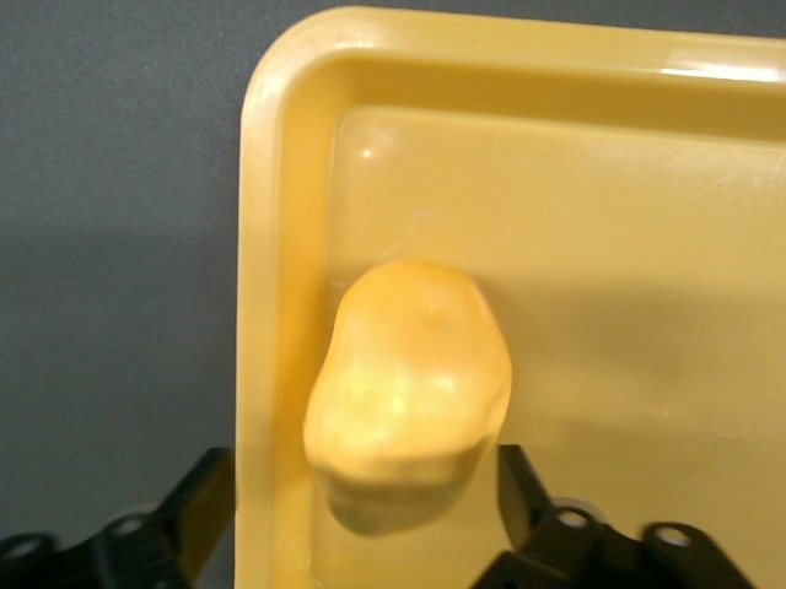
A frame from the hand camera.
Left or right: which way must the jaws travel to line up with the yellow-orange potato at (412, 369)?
right
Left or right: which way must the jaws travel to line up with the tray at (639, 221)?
right
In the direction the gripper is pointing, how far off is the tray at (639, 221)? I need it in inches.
0.9 in
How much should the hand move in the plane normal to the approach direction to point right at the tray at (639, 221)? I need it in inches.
4.0 in to the right, 3.6 in up
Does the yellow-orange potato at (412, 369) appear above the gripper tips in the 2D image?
yes
